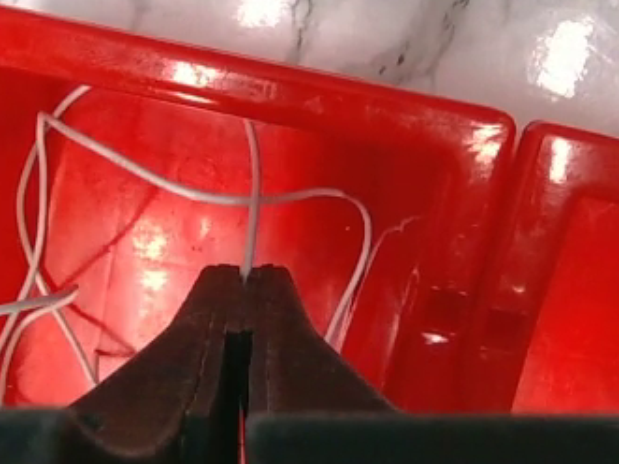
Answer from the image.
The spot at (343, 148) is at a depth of 19.7 cm.
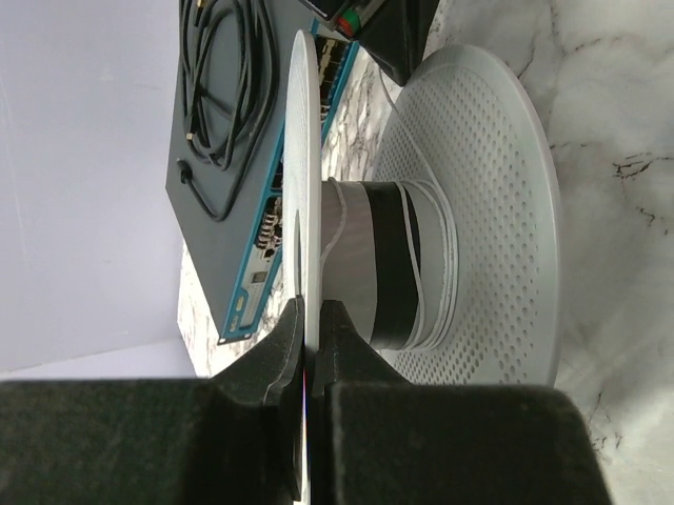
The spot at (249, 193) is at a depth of 37.2 cm.
